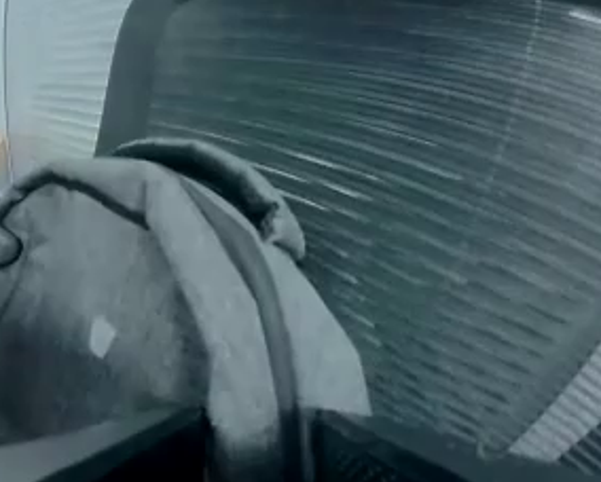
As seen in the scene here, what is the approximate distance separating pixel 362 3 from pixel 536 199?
0.177m

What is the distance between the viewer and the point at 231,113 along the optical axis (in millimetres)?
271

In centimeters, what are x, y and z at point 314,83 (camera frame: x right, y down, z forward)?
(1.2, -12.2, 23.6)

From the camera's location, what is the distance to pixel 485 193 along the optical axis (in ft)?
0.675

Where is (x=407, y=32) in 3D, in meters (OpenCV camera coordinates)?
(0.076, -0.142, 0.198)

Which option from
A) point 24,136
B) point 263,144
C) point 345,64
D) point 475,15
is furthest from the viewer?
point 24,136

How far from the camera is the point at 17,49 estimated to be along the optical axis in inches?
18.64

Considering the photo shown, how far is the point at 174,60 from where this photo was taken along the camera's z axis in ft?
0.925

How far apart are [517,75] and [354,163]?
12.7 centimetres

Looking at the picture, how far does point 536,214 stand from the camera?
7.63 inches

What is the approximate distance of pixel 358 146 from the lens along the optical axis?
9.25 inches

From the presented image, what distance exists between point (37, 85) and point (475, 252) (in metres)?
0.760

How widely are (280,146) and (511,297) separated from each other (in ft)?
0.685

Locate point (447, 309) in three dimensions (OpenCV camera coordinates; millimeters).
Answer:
(110, 50, 228)

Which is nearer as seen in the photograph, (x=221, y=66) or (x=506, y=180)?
(x=506, y=180)

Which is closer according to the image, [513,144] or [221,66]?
[513,144]

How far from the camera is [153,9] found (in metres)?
0.272

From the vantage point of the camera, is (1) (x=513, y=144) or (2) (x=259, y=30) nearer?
(1) (x=513, y=144)

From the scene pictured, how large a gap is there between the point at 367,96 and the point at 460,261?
0.443ft

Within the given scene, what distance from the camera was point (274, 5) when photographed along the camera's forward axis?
227 mm

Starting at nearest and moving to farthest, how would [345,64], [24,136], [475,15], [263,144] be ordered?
[475,15] < [345,64] < [263,144] < [24,136]

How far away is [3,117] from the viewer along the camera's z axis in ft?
1.768

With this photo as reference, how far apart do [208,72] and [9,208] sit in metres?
0.205
